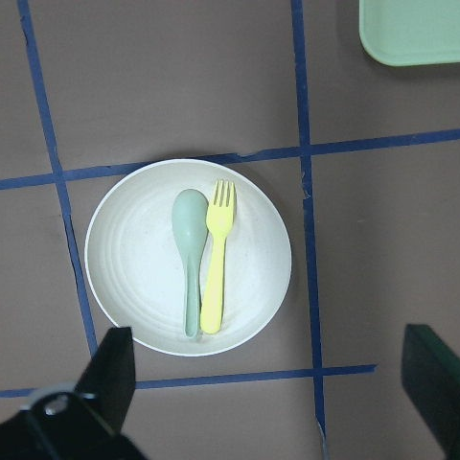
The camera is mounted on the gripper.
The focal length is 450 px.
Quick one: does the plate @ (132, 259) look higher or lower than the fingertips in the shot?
Higher
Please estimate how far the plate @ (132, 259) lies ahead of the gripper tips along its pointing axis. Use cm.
29.1 centimetres
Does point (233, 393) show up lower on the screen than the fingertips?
Yes
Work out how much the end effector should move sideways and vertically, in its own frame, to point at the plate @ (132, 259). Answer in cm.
Left by 12.2 centimetres; down by 5.4 centimetres
